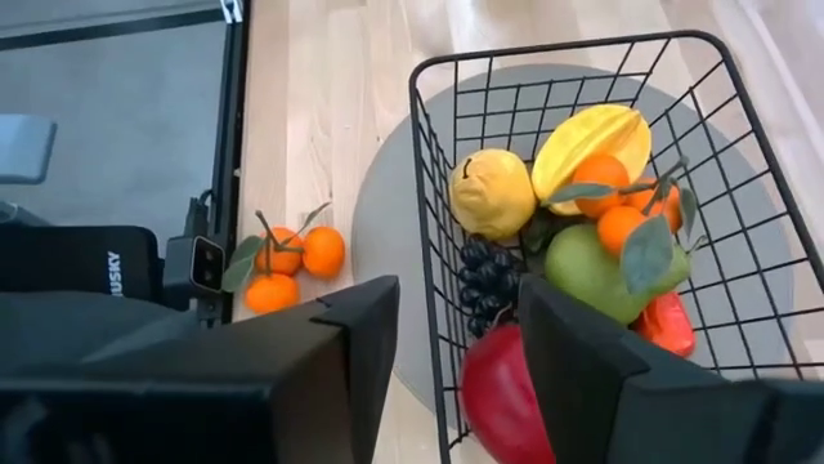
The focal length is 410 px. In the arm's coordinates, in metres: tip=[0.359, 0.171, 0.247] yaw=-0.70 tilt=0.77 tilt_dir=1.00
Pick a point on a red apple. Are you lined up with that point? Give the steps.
Red apple: pixel (505, 393)
Spot straight below the gripper: (459, 356)
Error right in the image ≈ 0.023 m
Error up in the image ≈ -0.021 m
Image right, in the arm's axes = (cos(yaw), sin(yaw)) = (cos(-0.70), sin(-0.70)) = (0.765, -0.644)
Image up, in the arm's axes = (-sin(yaw), cos(yaw)) = (0.644, 0.765)
Move = error right × image right + error up × image up = 0.023 × (0.765, -0.644) + (-0.021) × (0.644, 0.765) = (0.004, -0.031) m
New position = tip + move = (0.359, 0.171) + (0.004, -0.031) = (0.363, 0.140) m
Distance to move = √(0.004² + (-0.031)²) = 0.031 m
Lined up (within 0.02 m)? 0.031 ≥ 0.02, so no
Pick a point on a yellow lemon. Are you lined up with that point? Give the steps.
Yellow lemon: pixel (492, 193)
Spot straight below the gripper: (459, 356)
Error right in the image ≈ 0.029 m
Error up in the image ≈ 0.118 m
Image right, in the arm's axes = (cos(yaw), sin(yaw)) = (cos(-0.70), sin(-0.70)) = (0.765, -0.644)
Image up, in the arm's axes = (-sin(yaw), cos(yaw)) = (0.644, 0.765)
Move = error right × image right + error up × image up = 0.029 × (0.765, -0.644) + 0.118 × (0.644, 0.765) = (0.098, 0.072) m
New position = tip + move = (0.359, 0.171) + (0.098, 0.072) = (0.457, 0.243) m
Distance to move = √(0.098² + 0.072²) = 0.122 m
Lined up (within 0.02 m)? 0.122 ≥ 0.02, so no
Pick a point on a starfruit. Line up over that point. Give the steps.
Starfruit: pixel (586, 139)
Spot straight below the gripper: (459, 356)
Error right in the image ≈ 0.102 m
Error up in the image ≈ 0.159 m
Image right, in the arm's axes = (cos(yaw), sin(yaw)) = (cos(-0.70), sin(-0.70)) = (0.765, -0.644)
Image up, in the arm's axes = (-sin(yaw), cos(yaw)) = (0.644, 0.765)
Move = error right × image right + error up × image up = 0.102 × (0.765, -0.644) + 0.159 × (0.644, 0.765) = (0.180, 0.056) m
New position = tip + move = (0.359, 0.171) + (0.180, 0.056) = (0.539, 0.227) m
Distance to move = √(0.180² + 0.056²) = 0.189 m
Lined up before moving (within 0.02 m)? 0.189 ≥ 0.02, so no
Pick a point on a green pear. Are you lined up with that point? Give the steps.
Green pear: pixel (590, 271)
Spot straight below the gripper: (459, 356)
Error right in the image ≈ 0.092 m
Error up in the image ≈ 0.057 m
Image right, in the arm's axes = (cos(yaw), sin(yaw)) = (cos(-0.70), sin(-0.70)) = (0.765, -0.644)
Image up, in the arm's axes = (-sin(yaw), cos(yaw)) = (0.644, 0.765)
Move = error right × image right + error up × image up = 0.092 × (0.765, -0.644) + 0.057 × (0.644, 0.765) = (0.107, -0.016) m
New position = tip + move = (0.359, 0.171) + (0.107, -0.016) = (0.466, 0.155) m
Distance to move = √(0.107² + (-0.016)²) = 0.108 m
Lined up (within 0.02 m)? 0.108 ≥ 0.02, so no
